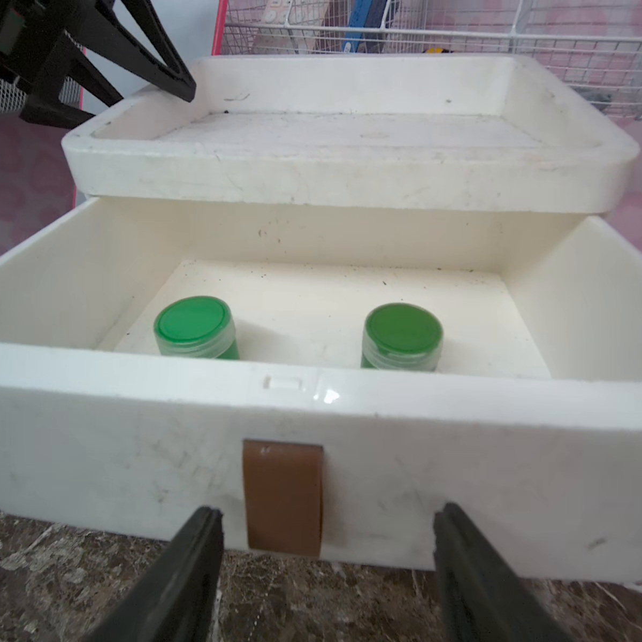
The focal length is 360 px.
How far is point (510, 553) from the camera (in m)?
0.111
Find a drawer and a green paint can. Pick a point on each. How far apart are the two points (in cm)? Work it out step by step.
Drawer: pixel (605, 426), depth ≈ 7.7 cm
Green paint can: pixel (195, 330), depth ≈ 15.2 cm
Gap in the image plane ≈ 11.6 cm
Depth gap = 15.2 - 7.7 = 7.5 cm
Straight-line distance = √(gap in the image plane² + depth gap²) = √(11.6² + 7.5²) = 13.8 cm
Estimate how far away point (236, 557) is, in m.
0.265
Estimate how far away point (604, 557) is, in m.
0.108
